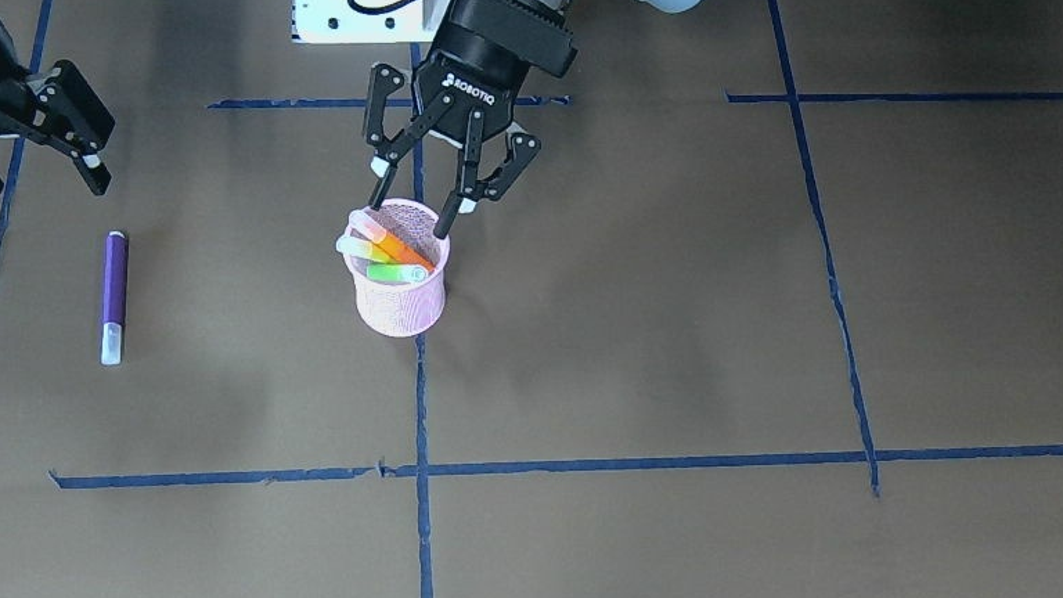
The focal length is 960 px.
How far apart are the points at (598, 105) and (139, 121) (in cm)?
47.4
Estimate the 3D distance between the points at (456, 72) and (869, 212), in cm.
48.9
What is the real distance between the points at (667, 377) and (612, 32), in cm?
41.3
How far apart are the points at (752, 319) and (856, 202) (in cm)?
18.2
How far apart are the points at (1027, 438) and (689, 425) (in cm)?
31.3
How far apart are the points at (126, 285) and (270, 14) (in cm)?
35.1
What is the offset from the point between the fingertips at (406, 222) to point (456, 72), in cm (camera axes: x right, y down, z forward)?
4.0, -10.6, -3.6
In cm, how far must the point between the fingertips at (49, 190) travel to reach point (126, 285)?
16.7
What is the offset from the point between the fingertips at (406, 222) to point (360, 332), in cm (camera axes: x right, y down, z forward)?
-5.4, 8.3, 13.8
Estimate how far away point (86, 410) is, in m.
0.845
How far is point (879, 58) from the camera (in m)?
1.057
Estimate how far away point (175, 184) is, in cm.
94.6
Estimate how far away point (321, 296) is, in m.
0.899
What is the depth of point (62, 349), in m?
0.866
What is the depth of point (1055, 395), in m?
0.891
